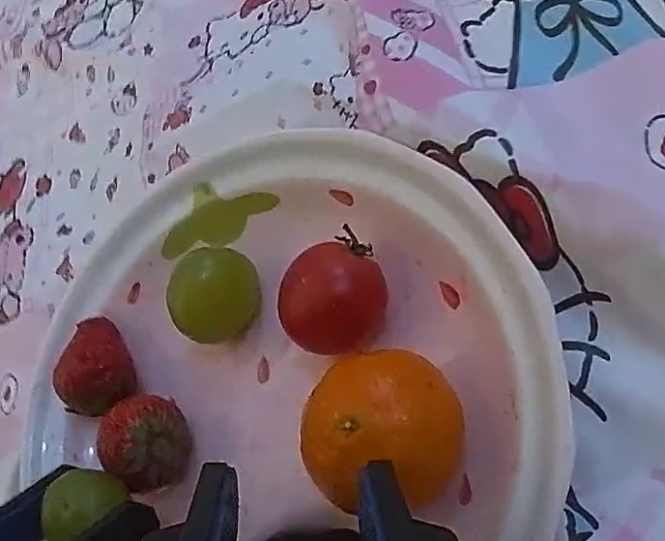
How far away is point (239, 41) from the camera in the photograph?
0.248m

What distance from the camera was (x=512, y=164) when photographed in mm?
148

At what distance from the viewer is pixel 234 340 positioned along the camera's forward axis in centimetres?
20.8

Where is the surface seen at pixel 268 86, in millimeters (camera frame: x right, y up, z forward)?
(-24, 70, 220)

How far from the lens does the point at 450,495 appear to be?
15.1 centimetres

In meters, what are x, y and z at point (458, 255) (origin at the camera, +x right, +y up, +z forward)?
(0.035, 0.004, 0.162)

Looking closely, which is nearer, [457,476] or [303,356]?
[457,476]

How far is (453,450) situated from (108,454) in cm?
11.6

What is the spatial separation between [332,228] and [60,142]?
0.183m

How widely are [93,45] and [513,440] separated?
313 mm

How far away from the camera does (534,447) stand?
128mm

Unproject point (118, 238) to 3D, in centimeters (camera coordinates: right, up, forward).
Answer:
(-8.4, 1.4, 22.4)

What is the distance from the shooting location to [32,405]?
0.214 metres

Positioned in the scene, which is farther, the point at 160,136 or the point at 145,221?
the point at 160,136

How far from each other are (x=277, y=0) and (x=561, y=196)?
16.6 cm

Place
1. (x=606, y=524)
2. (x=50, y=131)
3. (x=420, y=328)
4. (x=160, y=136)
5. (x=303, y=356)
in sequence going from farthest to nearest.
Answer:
1. (x=50, y=131)
2. (x=160, y=136)
3. (x=303, y=356)
4. (x=420, y=328)
5. (x=606, y=524)

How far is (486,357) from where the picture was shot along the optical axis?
0.503ft

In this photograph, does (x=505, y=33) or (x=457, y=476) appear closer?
(x=457, y=476)

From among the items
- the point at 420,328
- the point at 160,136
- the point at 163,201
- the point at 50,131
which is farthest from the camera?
the point at 50,131

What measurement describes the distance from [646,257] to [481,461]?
0.219 feet

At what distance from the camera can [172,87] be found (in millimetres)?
258

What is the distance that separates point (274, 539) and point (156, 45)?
0.244 meters

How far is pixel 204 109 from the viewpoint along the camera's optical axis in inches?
9.22
